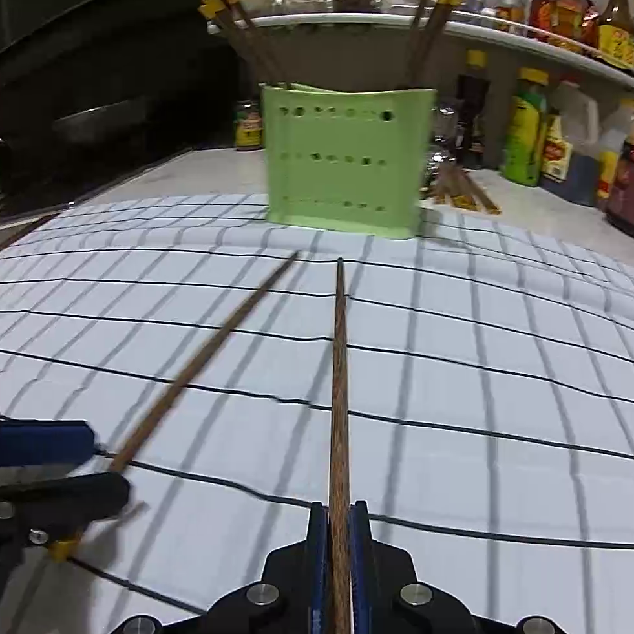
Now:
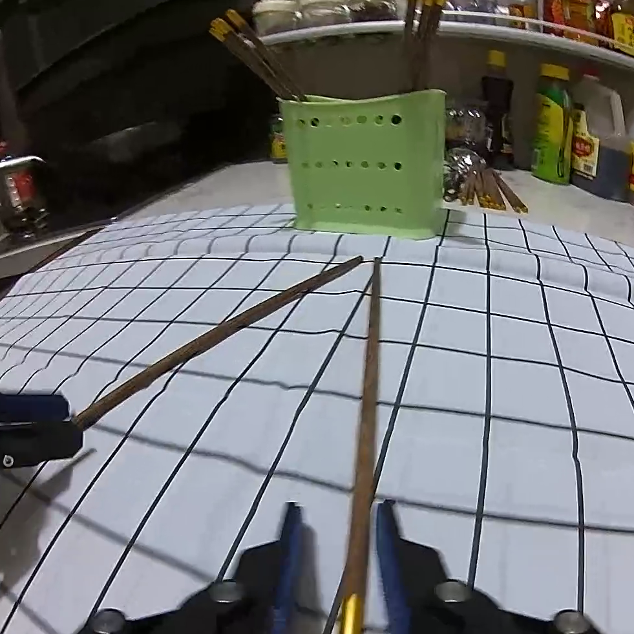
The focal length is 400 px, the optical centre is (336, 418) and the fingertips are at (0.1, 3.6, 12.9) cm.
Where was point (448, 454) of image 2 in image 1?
[446, 472]
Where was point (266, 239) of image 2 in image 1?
[239, 232]
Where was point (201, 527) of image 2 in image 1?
[208, 564]
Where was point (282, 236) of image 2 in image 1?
[256, 230]
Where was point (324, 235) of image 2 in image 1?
[301, 230]
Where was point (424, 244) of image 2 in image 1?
[405, 245]
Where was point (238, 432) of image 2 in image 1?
[236, 453]
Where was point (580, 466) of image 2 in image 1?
[576, 484]
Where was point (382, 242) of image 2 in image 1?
[362, 241]
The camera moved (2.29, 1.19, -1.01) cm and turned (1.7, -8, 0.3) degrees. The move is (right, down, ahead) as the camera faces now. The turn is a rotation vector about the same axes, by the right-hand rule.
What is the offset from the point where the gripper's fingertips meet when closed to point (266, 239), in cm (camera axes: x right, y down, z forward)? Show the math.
In image 1: (239, 232)
Lens distortion: too large to triangulate
Depth ≈ 31.2 cm
Right of the camera ≈ -6.0 cm
Down from the camera ≈ -15.2 cm
Offset = (right, down, depth) - fingertips = (-6.0, -15.2, 31.2) - (0.1, 3.6, 12.9) = (-6.1, -18.8, 18.3) cm
If I closed now, would that point be between the fingertips? no
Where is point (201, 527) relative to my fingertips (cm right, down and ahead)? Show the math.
In image 1: (208, 564)
Lens distortion: large, but it has little effect on this depth
With the camera's turn undone = (208, 564) rotated by (-1.7, 8, -0.3) degrees = (267, 573)
Parallax in x = 267 - 201 = 66 px
Pixels from centre = 267 - 336 = -69 px
Depth = (focal length * move right - pixels from centre * move ahead) / parallax = (400 * 2.29 - (-69) * (-1.01)) / 66 = (916 - 69.69) / 66 = 846.31 / 66 = 12.8 cm
Right of the camera ≈ -4.6 cm
Down from the camera ≈ 3.8 cm
Offset = (right, down, depth) - fingertips = (-4.6, 3.8, 12.8) - (0.1, 3.6, 12.9) = (-4.7, 0.2, -0.1) cm
If I closed now, would that point be between the fingertips? maybe
